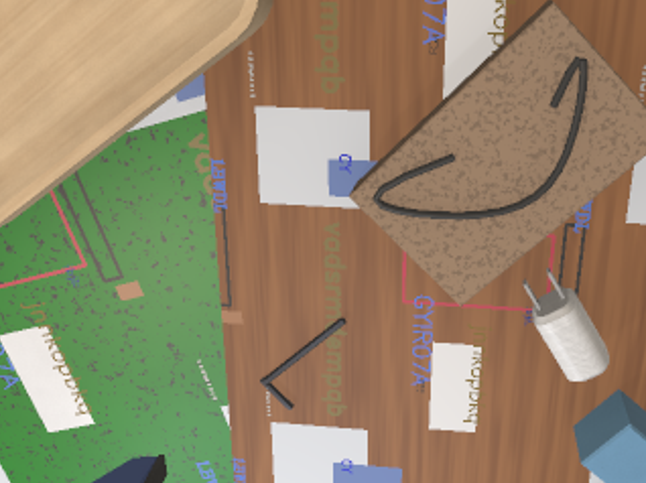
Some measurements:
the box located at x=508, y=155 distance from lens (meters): 0.31
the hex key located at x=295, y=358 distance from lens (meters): 0.39
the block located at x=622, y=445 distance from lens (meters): 0.34
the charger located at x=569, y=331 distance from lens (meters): 0.33
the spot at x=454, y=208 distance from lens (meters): 0.32
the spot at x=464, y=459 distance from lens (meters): 0.40
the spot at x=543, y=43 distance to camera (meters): 0.29
